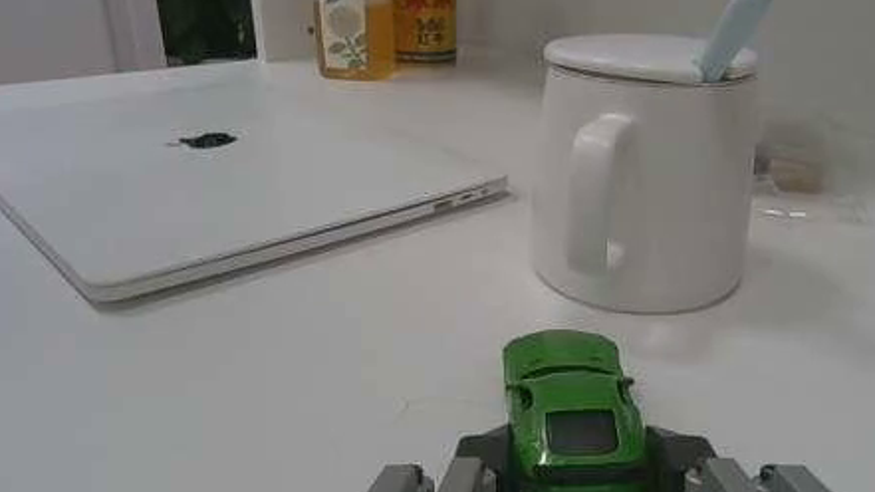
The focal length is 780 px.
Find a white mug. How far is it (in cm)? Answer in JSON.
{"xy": [641, 173], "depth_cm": 28.0}
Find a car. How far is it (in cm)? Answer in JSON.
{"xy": [570, 391], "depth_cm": 21.3}
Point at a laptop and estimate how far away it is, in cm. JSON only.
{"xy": [217, 181], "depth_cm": 39.8}
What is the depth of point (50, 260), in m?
0.329
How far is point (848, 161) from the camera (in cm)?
50.1
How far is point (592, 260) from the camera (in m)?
0.269
